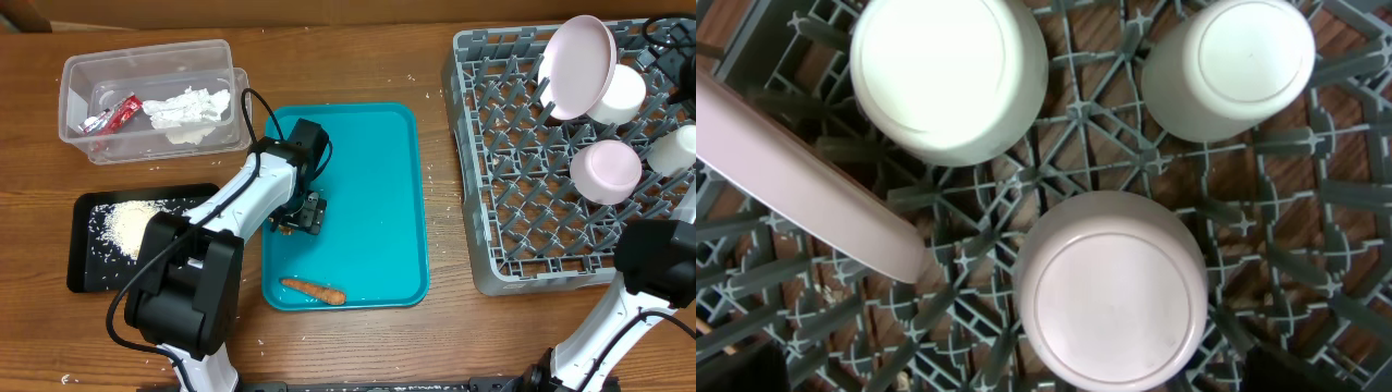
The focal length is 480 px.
Operator: how far r the fingers from the rack at (x=1370, y=225)
Measure in inches.
Robot: 12.5 in
Operator: What lateral offset do the fingertips have to make up to be aligned with the plate at (x=755, y=150), in inches?
Robot: Left 3.7 in
Operator: How far ahead, along the approach direction, is the plate at (x=755, y=150) from the gripper fingers, in inches?
Robot: 3.5 in
Operator: The plate at (x=755, y=150) - up or down from the tool axis in the wrist image?
Robot: Up
